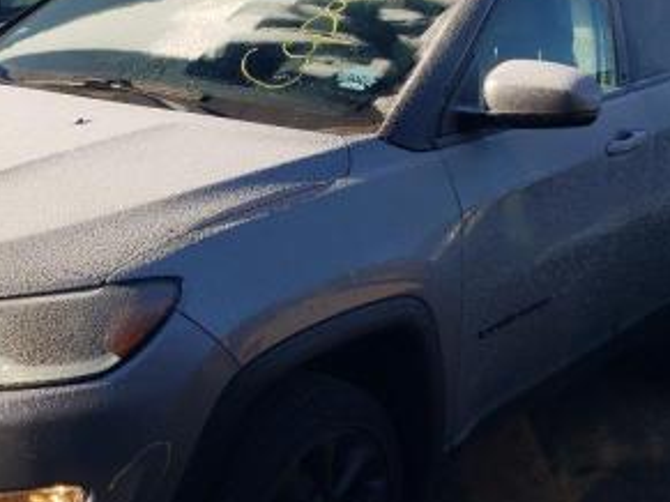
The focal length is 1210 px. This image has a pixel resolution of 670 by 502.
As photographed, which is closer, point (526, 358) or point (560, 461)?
point (526, 358)

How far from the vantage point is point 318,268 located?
249cm

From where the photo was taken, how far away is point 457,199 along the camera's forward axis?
117 inches

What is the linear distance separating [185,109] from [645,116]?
63.4 inches

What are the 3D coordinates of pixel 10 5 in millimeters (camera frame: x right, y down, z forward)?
(-2328, -1762, 8610)

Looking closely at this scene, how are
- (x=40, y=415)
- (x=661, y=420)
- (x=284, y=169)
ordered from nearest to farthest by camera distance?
(x=40, y=415), (x=284, y=169), (x=661, y=420)

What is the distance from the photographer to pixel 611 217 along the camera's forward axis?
3.71 m

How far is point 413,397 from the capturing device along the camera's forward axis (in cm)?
296

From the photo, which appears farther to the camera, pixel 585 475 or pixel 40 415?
pixel 585 475

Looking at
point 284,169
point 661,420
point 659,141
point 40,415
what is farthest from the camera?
point 661,420

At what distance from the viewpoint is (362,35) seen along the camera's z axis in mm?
3233

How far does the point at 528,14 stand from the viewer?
347 cm

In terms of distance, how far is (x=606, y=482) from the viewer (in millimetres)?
4195

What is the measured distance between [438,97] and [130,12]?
44.6 inches

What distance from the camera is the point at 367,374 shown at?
2905mm

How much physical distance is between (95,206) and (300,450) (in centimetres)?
65

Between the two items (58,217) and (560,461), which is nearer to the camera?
(58,217)

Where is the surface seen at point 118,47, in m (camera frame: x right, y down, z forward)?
(-0.62, -0.59, 3.48)

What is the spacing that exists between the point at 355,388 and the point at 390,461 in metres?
0.24

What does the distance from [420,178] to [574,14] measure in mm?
1131

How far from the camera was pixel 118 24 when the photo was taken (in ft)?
11.9

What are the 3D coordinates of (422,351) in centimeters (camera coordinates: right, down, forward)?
(20, 24, 288)

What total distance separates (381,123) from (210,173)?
0.55 metres
